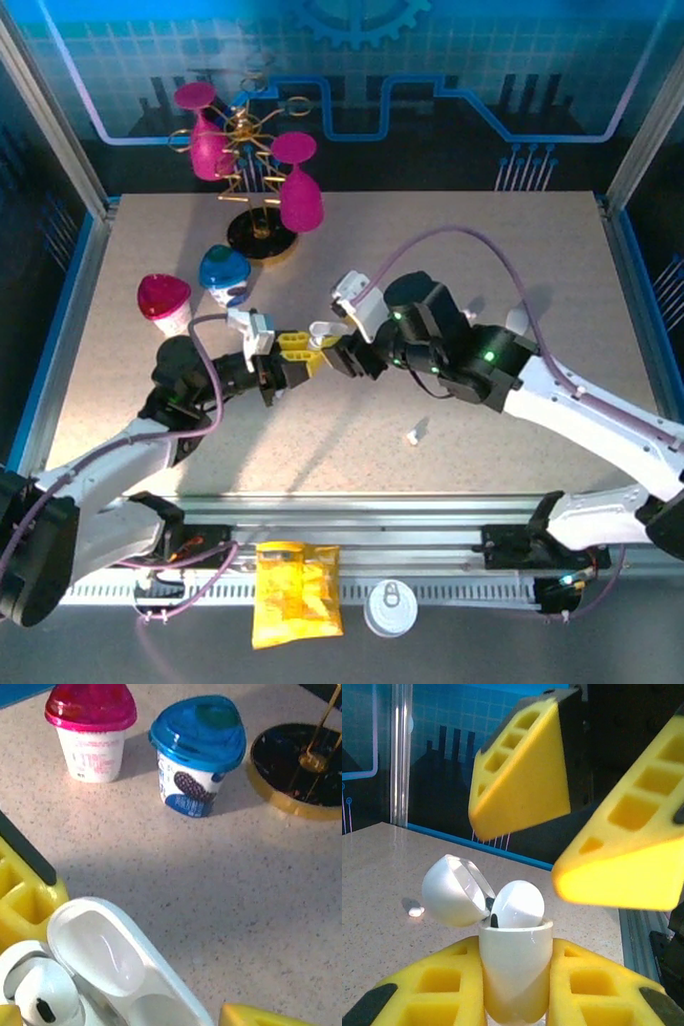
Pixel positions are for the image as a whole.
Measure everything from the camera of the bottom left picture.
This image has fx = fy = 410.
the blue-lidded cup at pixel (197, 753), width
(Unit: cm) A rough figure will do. Maybe 9 centimeters.
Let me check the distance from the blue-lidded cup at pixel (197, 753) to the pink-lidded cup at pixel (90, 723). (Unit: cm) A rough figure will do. It comes to 12 centimeters.
